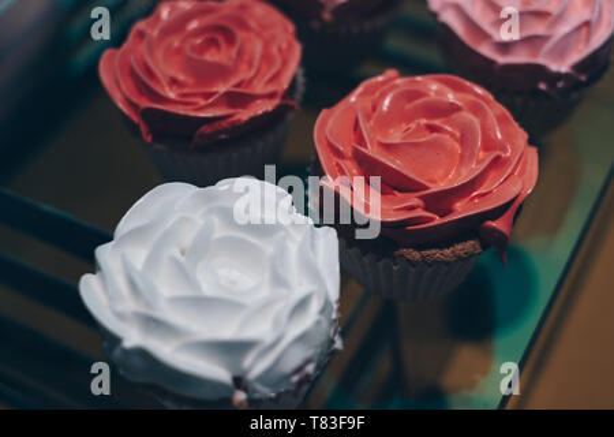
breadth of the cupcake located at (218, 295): 7 cm.
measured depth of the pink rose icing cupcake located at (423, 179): 33 cm.
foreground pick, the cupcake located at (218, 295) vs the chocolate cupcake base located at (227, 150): The cupcake.
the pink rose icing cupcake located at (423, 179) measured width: 7 cm.
